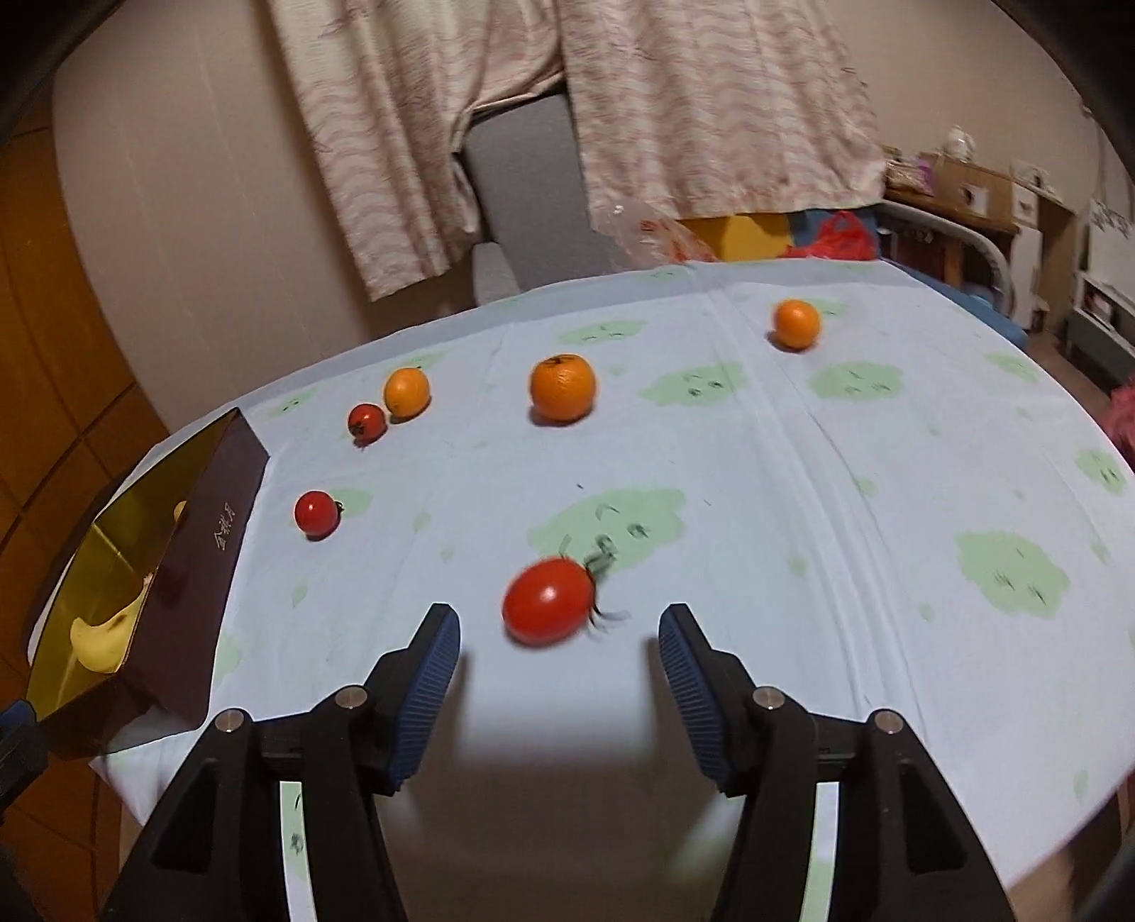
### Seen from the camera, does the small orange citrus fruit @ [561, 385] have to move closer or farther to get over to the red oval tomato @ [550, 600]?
Closer

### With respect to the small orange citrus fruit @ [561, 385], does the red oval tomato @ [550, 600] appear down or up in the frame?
Down

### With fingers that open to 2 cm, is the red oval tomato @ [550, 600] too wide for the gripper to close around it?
Yes

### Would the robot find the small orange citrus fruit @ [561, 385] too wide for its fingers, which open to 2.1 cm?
Yes

